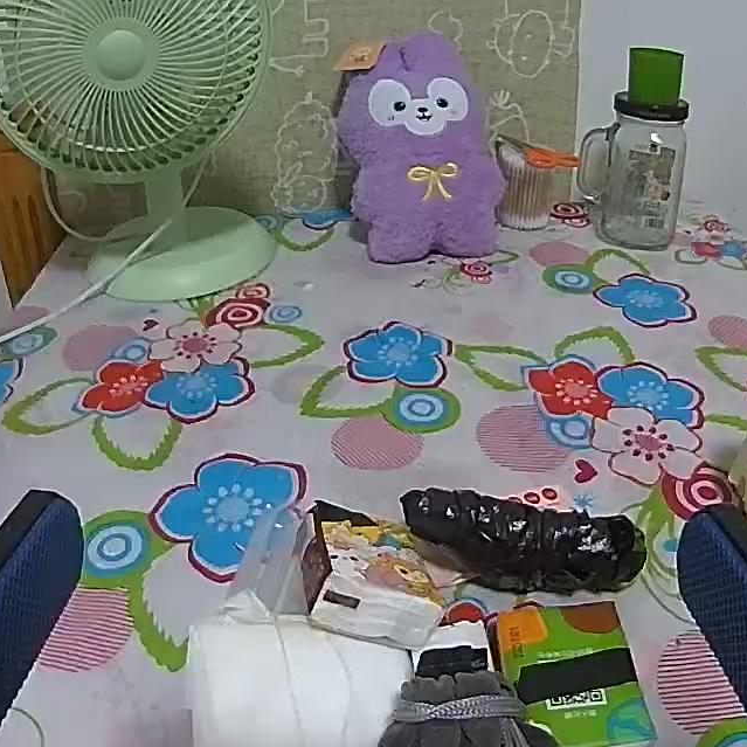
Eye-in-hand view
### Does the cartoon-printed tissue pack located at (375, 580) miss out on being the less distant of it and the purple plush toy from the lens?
no

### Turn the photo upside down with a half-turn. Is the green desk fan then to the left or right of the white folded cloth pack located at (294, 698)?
right

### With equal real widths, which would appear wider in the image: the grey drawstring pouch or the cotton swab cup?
the grey drawstring pouch

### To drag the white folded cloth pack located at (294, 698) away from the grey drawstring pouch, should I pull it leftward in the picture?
yes

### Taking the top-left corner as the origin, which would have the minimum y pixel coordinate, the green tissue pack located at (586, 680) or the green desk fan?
the green desk fan

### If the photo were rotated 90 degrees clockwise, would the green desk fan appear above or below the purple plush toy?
above

